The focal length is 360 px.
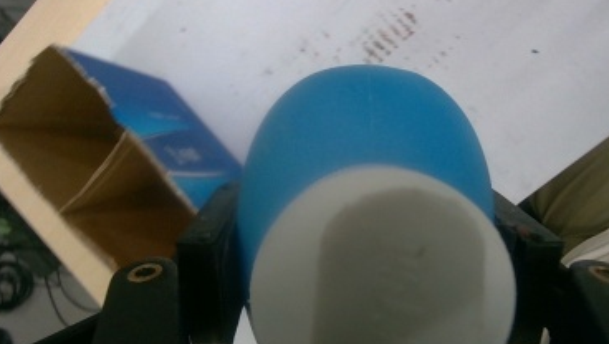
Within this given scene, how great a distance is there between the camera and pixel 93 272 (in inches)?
20.58

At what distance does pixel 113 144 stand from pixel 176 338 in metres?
0.450

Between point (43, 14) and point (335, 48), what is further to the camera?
point (43, 14)

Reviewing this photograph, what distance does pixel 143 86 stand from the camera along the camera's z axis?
0.377 m

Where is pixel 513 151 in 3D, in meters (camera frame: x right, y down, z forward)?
(0.234, -0.023, 0.392)

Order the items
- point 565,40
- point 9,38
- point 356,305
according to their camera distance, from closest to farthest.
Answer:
1. point 356,305
2. point 565,40
3. point 9,38

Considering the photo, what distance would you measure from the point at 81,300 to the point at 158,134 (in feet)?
4.144

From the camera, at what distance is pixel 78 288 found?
1280 millimetres

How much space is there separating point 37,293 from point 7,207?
0.326 metres

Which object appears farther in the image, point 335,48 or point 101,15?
point 101,15

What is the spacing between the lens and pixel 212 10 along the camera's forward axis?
435 mm

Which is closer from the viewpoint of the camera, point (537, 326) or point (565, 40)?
point (537, 326)

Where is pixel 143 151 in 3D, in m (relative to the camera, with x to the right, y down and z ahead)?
(-0.142, -0.018, 0.322)

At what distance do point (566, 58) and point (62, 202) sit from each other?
517 mm

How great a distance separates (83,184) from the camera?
0.354 m

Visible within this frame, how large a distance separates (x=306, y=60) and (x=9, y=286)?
1520 millimetres

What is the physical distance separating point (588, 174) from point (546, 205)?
2.94 inches

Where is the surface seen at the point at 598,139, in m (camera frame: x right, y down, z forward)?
(0.319, -0.035, 0.377)

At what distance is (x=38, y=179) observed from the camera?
0.316 m

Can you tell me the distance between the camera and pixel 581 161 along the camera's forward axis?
48.4cm

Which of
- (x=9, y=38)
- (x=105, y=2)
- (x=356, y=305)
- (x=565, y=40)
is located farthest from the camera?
(x=9, y=38)

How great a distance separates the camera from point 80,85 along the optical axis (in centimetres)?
36.1

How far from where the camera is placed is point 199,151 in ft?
1.222
